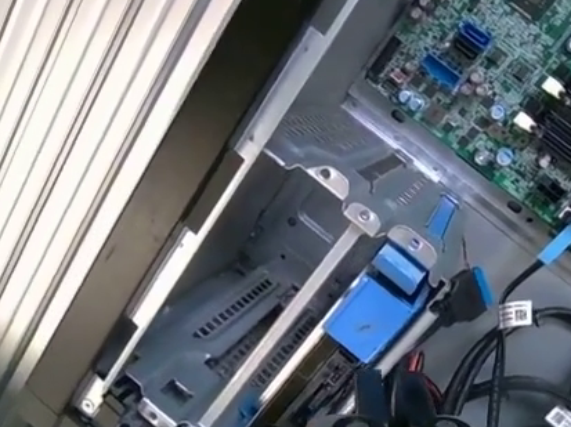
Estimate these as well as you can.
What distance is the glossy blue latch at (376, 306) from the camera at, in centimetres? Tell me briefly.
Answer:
The z-distance from the camera to the glossy blue latch at (376, 306) is 18.0 centimetres.
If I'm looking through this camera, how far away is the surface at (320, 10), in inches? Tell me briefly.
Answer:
The surface at (320, 10) appears at a camera distance of 6.2 inches.
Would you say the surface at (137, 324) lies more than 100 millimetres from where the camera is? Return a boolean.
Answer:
True
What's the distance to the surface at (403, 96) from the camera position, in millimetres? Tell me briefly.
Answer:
From where the picture was taken, the surface at (403, 96) is about 295 millimetres away.
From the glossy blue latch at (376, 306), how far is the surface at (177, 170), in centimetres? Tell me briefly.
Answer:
The distance from the glossy blue latch at (376, 306) to the surface at (177, 170) is 7.8 centimetres.
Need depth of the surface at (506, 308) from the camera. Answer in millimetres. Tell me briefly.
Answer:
Relative to the camera, the surface at (506, 308) sits at a depth of 279 millimetres.
